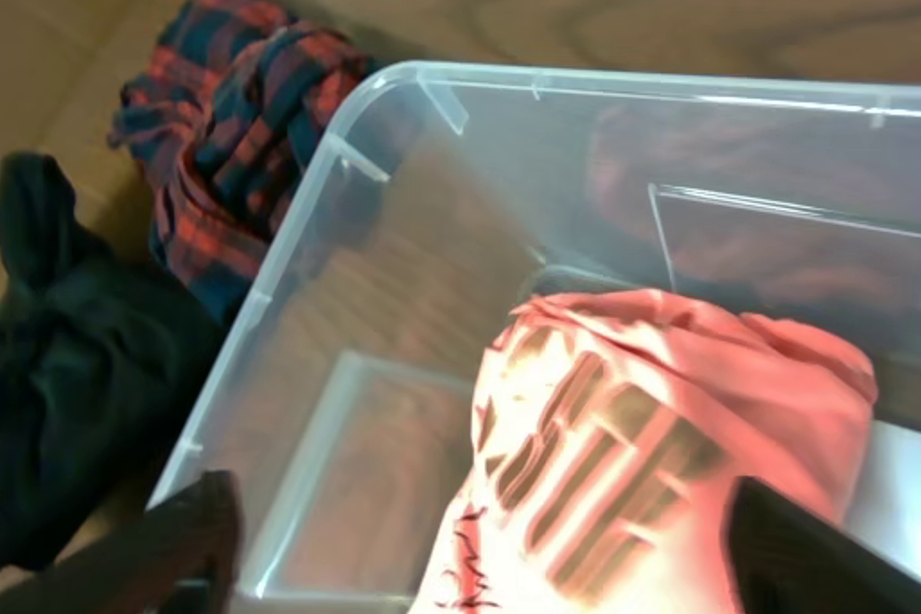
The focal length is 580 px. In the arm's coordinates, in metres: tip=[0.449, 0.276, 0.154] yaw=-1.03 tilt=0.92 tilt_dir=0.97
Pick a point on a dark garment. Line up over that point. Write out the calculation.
Dark garment: pixel (90, 354)
Where the gripper would land: (647, 532)
Error right in the image ≈ -0.335 m
Error up in the image ≈ 0.105 m
Image right, in the arm's axes = (cos(yaw), sin(yaw)) = (cos(-1.03), sin(-1.03)) = (0.515, -0.857)
Image up, in the arm's axes = (-sin(yaw), cos(yaw)) = (0.857, 0.515)
Move = error right × image right + error up × image up = -0.335 × (0.515, -0.857) + 0.105 × (0.857, 0.515) = (-0.083, 0.341) m
New position = tip + move = (0.449, 0.276) + (-0.083, 0.341) = (0.366, 0.617) m
Distance to move = √((-0.083)² + 0.341²) = 0.351 m
Lined up to begin with (within 0.02 m)? 0.351 ≥ 0.02, so no
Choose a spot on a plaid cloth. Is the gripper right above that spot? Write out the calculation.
Plaid cloth: pixel (230, 103)
Where the gripper would land: (647, 532)
Error right in the image ≈ -0.231 m
Error up in the image ≈ 0.253 m
Image right, in the arm's axes = (cos(yaw), sin(yaw)) = (cos(-1.03), sin(-1.03)) = (0.515, -0.857)
Image up, in the arm's axes = (-sin(yaw), cos(yaw)) = (0.857, 0.515)
Move = error right × image right + error up × image up = -0.231 × (0.515, -0.857) + 0.253 × (0.857, 0.515) = (0.098, 0.328) m
New position = tip + move = (0.449, 0.276) + (0.098, 0.328) = (0.547, 0.604) m
Distance to move = √(0.098² + 0.328²) = 0.342 m
Lined up (within 0.02 m)? 0.342 ≥ 0.02, so no
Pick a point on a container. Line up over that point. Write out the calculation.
Container: pixel (665, 209)
Where the gripper would land: (647, 532)
Error right in the image ≈ 0.022 m
Error up in the image ≈ 0.095 m
Image right, in the arm's axes = (cos(yaw), sin(yaw)) = (cos(-1.03), sin(-1.03)) = (0.515, -0.857)
Image up, in the arm's axes = (-sin(yaw), cos(yaw)) = (0.857, 0.515)
Move = error right × image right + error up × image up = 0.022 × (0.515, -0.857) + 0.095 × (0.857, 0.515) = (0.093, 0.030) m
New position = tip + move = (0.449, 0.276) + (0.093, 0.030) = (0.542, 0.306) m
Distance to move = √(0.093² + 0.030²) = 0.098 m
Lined up to begin with (within 0.02 m)? 0.098 ≥ 0.02, so no
